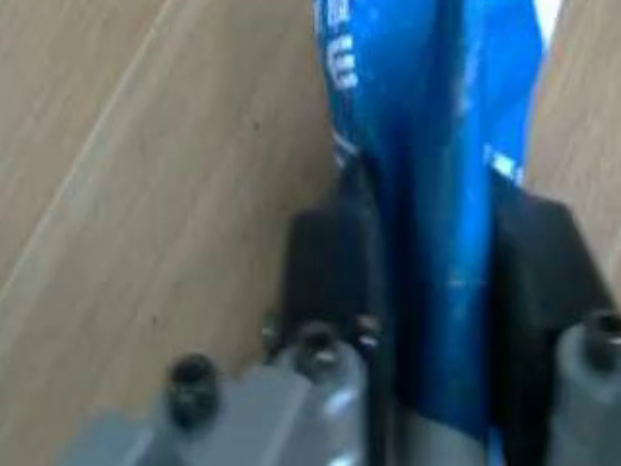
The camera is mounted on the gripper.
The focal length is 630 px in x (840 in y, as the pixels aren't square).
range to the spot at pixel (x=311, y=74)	7.0 in
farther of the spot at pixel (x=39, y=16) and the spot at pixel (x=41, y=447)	The spot at pixel (x=39, y=16)
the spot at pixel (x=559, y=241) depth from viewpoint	3.9 in
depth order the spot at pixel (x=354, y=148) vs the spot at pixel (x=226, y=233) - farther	The spot at pixel (x=226, y=233)
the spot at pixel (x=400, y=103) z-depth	4.6 in
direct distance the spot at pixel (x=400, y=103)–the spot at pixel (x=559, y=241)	1.4 in
